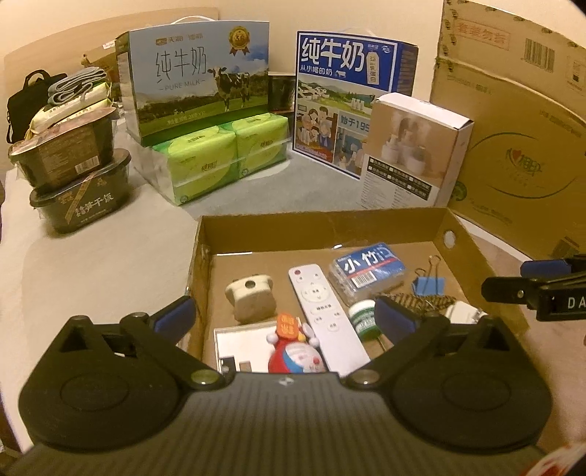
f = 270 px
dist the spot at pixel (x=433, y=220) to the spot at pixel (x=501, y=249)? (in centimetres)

17.2 cm

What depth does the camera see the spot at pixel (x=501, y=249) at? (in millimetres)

365 mm

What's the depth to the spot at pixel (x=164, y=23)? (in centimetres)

106.8 cm

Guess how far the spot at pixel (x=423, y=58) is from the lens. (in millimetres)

680 mm

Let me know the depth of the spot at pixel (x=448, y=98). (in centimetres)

35.5 cm

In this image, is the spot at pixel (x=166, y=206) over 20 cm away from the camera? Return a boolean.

true

